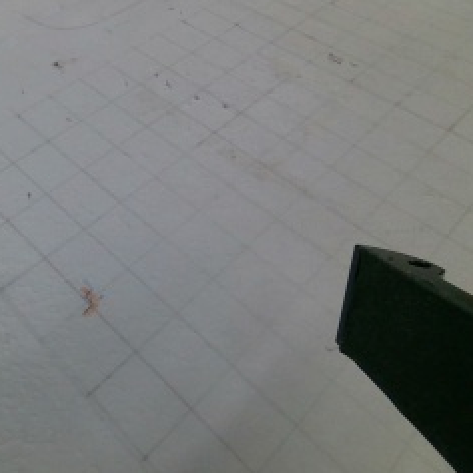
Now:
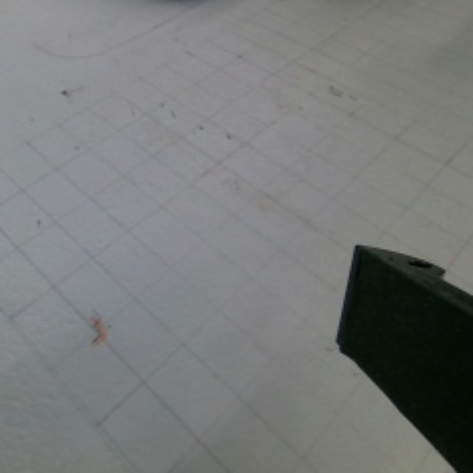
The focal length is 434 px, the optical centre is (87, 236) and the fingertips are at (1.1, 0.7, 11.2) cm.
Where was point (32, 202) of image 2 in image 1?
[23, 174]
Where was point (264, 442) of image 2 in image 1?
[257, 410]
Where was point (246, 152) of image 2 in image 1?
[242, 121]
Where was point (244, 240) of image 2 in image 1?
[239, 209]
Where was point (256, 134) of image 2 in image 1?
[253, 103]
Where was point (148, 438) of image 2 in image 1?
[140, 407]
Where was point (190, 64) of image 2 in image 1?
[185, 33]
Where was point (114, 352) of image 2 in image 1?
[106, 322]
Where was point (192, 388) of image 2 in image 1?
[185, 357]
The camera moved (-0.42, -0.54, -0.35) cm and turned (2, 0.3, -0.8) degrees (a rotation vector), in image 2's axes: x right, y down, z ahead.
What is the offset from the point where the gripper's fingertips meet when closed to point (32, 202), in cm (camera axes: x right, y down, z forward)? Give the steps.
Match in image 1: (23, 174)
Lens distortion: small
Without the rotation = (23, 174) rotated by (-2, -0.3, 0.8) degrees = (22, 188)
Parallax in y = 188 - 202 = -14 px
Pixels from centre = 188 - 236 = -48 px
Depth = (focal length * move down - pixels from centre * move ahead) / parallax = (434 * (-0.54) - (-48) * (-0.35)) / (-14) = (-234.36 - 16.8) / (-14) = -251.16 / (-14) = 17.9 cm
Right of the camera = (x - centre x) * depth / focal length = (32 - 87) * 17.9 / 434 = -2.3 cm
Down from the camera = (y - centre y) * depth / focal length = (202 - 236) * 17.9 / 434 = -1.4 cm
Offset = (right, down, depth) - fingertips = (-2.3, -1.4, 17.9) - (1.1, 0.7, 11.2) = (-3.4, -2.1, 6.7) cm
Is that point where the fingertips would close? no
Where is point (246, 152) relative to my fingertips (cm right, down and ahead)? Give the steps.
Match in image 1: (242, 121)
Lens distortion: small
Without the rotation = (242, 121) rotated by (-2, -0.3, 0.8) degrees = (240, 139)
Parallax in y = 139 - 152 = -13 px
Pixels from centre = 139 - 236 = -97 px
Depth = (focal length * move down - pixels from centre * move ahead) / parallax = (434 * (-0.54) - (-97) * (-0.35)) / (-13) = (-234.36 - 33.95) / (-13) = -268.31 / (-13) = 20.6 cm
Right of the camera = (x - centre x) * depth / focal length = (246 - 87) * 20.6 / 434 = 7.5 cm
Down from the camera = (y - centre y) * depth / focal length = (152 - 236) * 20.6 / 434 = -4.0 cm
Offset = (right, down, depth) - fingertips = (7.5, -4.0, 20.6) - (1.1, 0.7, 11.2) = (6.4, -4.7, 9.4) cm
Is that point where the fingertips would close? no
